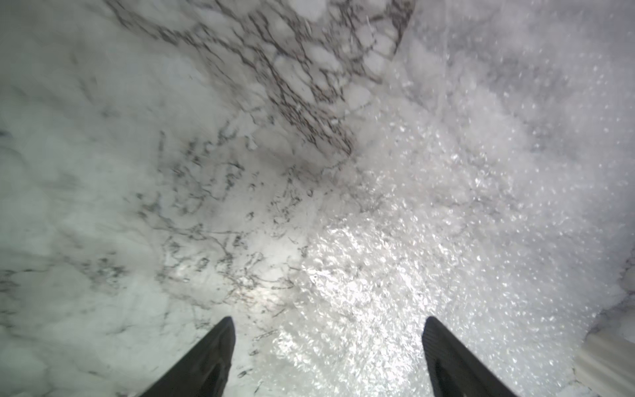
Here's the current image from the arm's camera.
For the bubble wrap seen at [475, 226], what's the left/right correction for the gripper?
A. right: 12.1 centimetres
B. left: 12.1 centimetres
A
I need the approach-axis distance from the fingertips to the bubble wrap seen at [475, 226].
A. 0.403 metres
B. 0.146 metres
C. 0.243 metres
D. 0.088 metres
D
